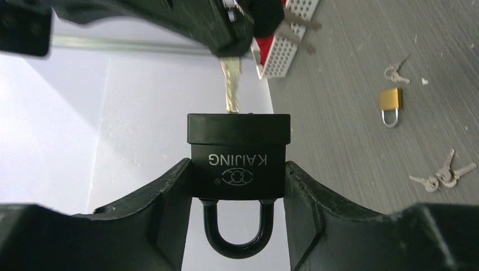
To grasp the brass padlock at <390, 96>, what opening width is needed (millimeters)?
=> I'd say 32 mm.
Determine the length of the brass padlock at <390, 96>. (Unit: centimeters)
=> Maybe 6.0 cm.
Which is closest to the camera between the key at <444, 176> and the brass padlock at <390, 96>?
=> That's the key.
